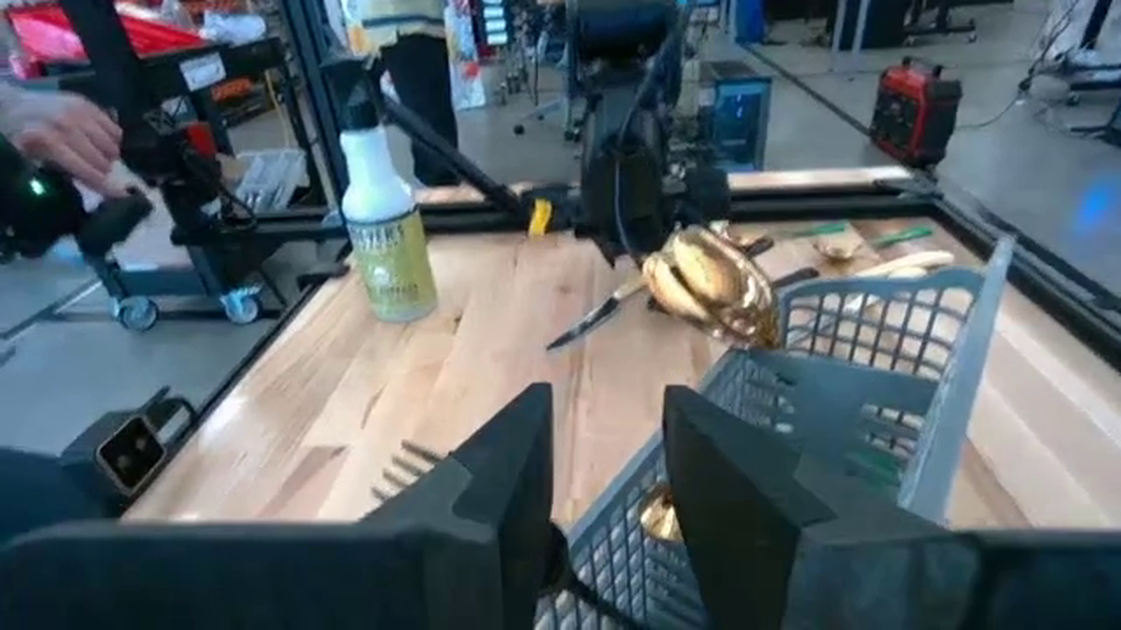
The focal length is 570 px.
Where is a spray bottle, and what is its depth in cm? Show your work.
Location: (379, 207)
Edge pixels: (341, 59), (408, 320)
Size in pixels = sqrt((408 - 341)^2 + (320 - 59)^2) = 269 px
Actual size ≈ 24.1 cm
Depth = focal length * actual size / size in pixels = 570 * 24.1 / 269 = 51.1 cm
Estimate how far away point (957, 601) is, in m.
0.039
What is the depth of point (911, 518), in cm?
6.1
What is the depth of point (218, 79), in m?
1.801
